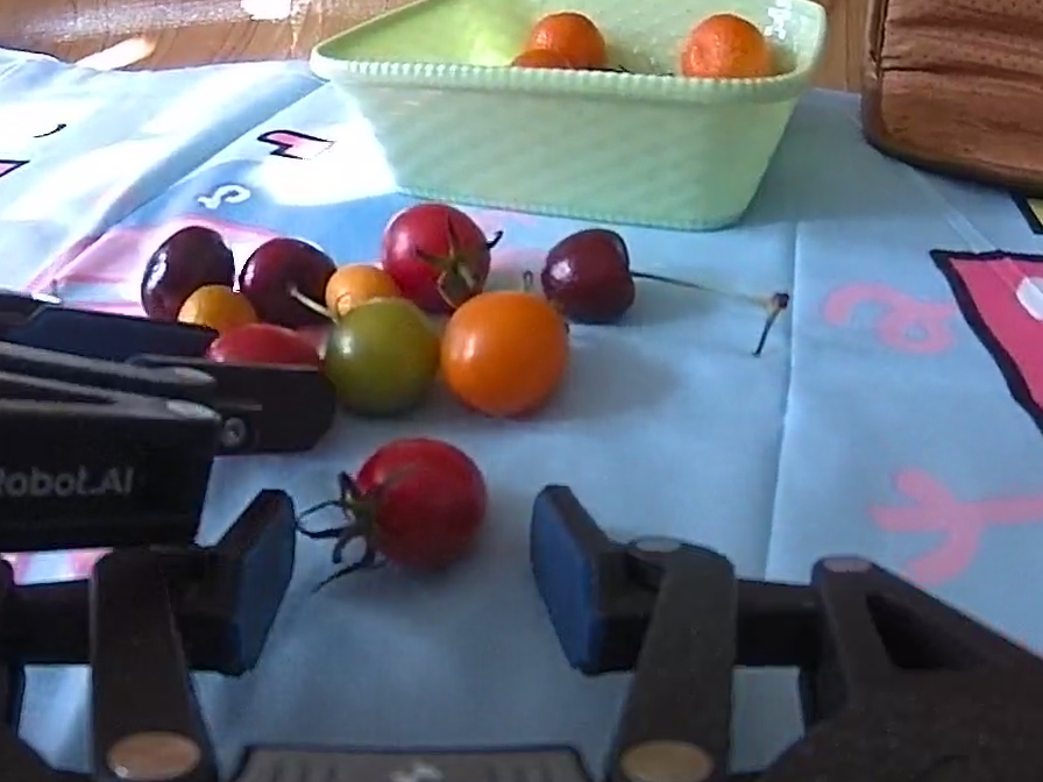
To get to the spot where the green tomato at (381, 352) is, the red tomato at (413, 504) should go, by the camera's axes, 0.3 inches left, 0.9 inches up and 2.1 inches forward.
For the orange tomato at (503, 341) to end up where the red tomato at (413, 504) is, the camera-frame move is 0.8 inches left, 1.0 inches down and 1.8 inches back.
